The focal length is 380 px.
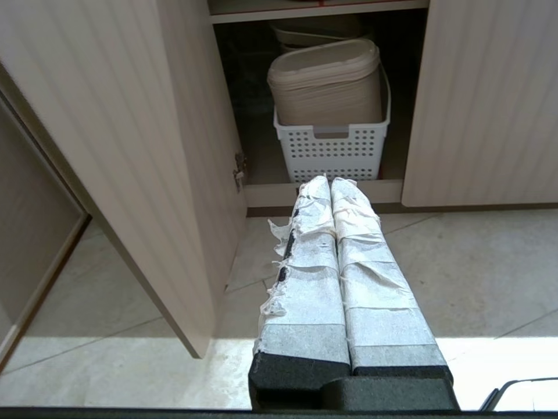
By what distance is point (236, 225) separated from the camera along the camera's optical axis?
2.898 ft

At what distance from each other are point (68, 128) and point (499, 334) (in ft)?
2.58

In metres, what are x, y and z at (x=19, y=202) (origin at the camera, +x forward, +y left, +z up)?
(0.877, 0.586, 0.015)

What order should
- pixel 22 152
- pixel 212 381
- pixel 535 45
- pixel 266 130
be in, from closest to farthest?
pixel 535 45 → pixel 212 381 → pixel 22 152 → pixel 266 130

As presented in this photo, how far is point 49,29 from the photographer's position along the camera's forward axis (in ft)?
1.18

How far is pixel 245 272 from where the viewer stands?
905 millimetres

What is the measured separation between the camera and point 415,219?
94.7cm

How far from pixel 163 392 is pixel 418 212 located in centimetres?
71.8

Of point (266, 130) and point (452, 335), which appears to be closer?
point (452, 335)

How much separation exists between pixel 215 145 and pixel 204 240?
186 mm

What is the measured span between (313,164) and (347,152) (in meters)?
0.09

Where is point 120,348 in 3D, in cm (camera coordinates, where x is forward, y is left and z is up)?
(80.2, 33.2, -29.3)

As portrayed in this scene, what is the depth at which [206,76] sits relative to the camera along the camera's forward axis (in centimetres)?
69.7

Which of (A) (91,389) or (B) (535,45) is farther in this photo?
(A) (91,389)

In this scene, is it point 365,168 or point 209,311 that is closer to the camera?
point 209,311

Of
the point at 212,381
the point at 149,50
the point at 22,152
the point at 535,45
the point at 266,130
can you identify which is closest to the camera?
the point at 149,50

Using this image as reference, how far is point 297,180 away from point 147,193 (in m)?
0.49

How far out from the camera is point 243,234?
3.238 feet

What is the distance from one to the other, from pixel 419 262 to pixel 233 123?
0.53m

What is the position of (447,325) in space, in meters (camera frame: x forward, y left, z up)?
(0.739, -0.341, -0.233)

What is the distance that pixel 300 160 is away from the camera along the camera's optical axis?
2.952ft

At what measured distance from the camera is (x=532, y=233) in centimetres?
86.1

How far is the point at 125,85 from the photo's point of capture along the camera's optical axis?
18.46 inches
